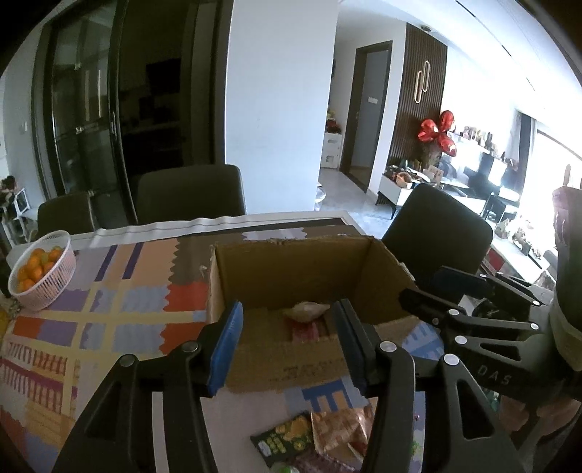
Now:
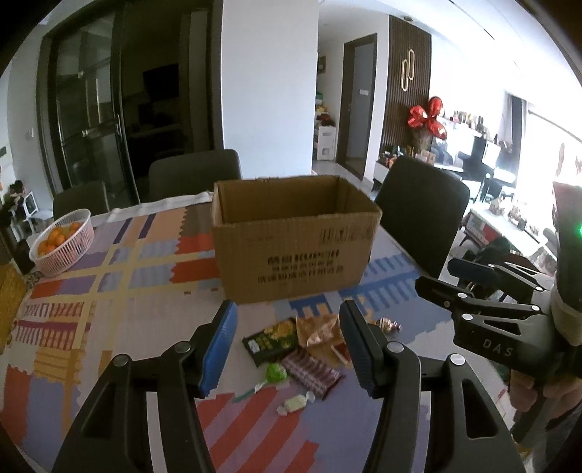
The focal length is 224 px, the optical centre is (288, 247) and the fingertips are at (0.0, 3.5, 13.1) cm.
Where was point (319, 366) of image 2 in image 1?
[334, 465]
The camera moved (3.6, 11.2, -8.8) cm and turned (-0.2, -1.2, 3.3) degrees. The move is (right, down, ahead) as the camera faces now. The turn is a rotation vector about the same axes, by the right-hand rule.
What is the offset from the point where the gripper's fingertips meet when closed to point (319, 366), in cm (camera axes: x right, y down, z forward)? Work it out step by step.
In image 1: (334, 465)
Lens distortion: too large to triangulate
Estimated depth ≈ 26.2 cm
Right of the camera ≈ 4.0 cm
Down from the camera ≈ 15.6 cm
From the fingertips = (right, down, depth) - fingertips = (4.0, 15.6, 26.2) - (0.0, 3.5, 13.1) = (4.0, 12.1, 13.1) cm
Between the fingers? no
